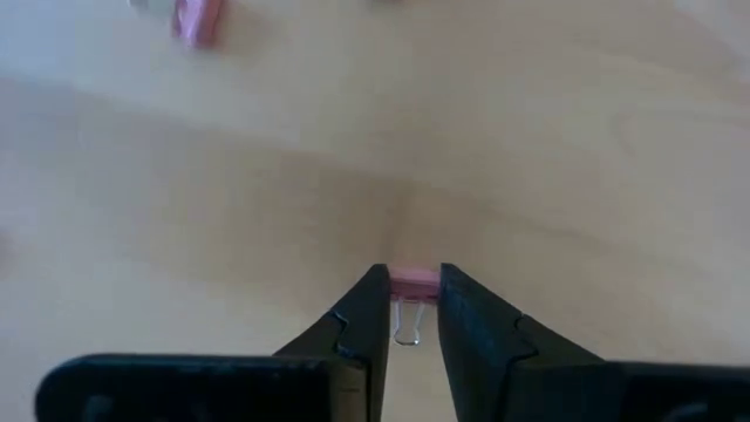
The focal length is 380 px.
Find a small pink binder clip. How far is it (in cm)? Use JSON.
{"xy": [199, 18], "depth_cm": 10.2}
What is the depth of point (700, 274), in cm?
10.8
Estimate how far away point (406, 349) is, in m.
0.120
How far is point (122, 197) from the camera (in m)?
0.118
